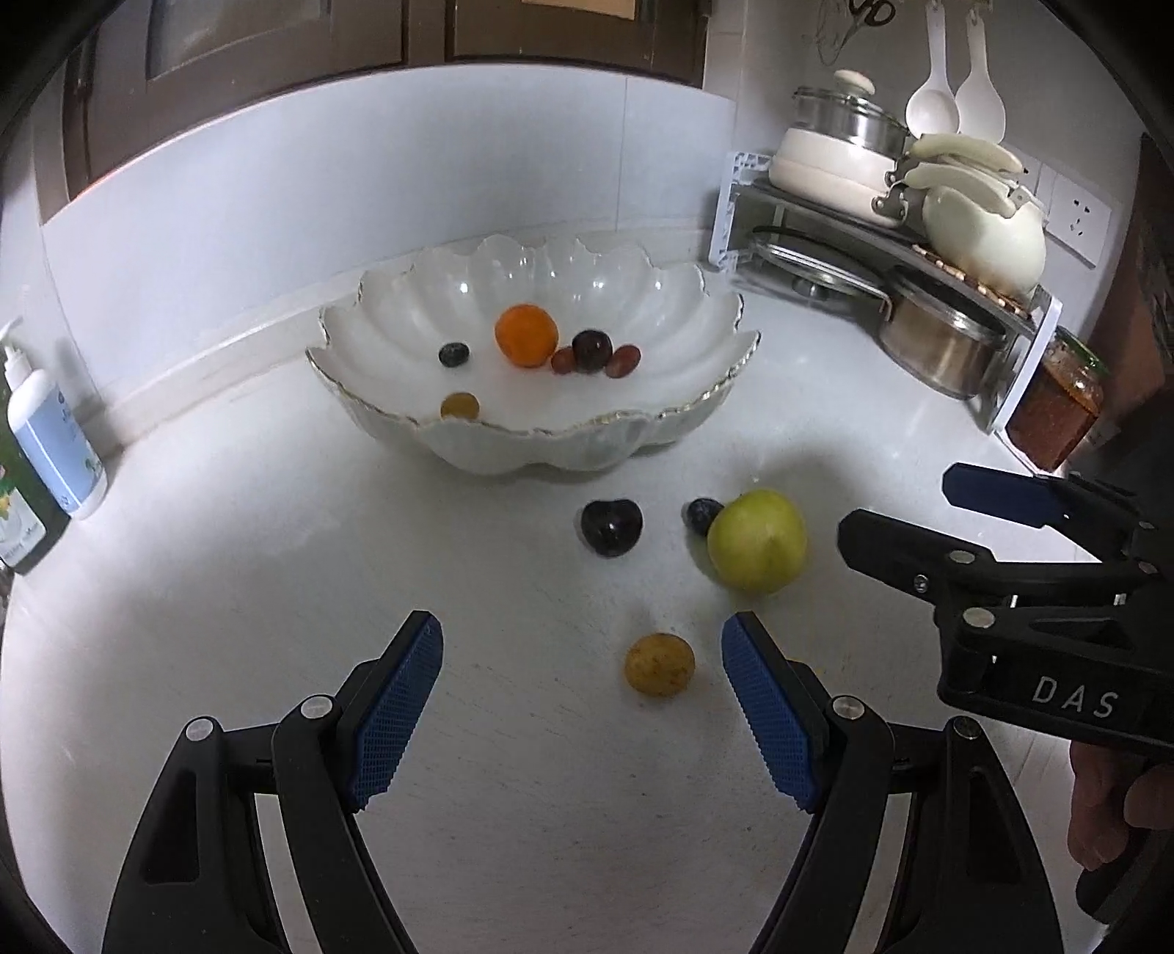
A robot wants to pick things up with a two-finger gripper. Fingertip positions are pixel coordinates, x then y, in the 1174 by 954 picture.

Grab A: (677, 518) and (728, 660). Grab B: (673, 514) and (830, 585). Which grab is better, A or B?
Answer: B

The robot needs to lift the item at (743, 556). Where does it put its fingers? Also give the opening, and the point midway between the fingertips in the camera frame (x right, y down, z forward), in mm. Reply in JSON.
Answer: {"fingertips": [[688, 525], [810, 595]], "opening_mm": 69, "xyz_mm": [78, 29, 200]}

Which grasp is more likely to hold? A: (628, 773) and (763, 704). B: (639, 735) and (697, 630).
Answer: B

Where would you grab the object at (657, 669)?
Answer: [[602, 647], [707, 700]]

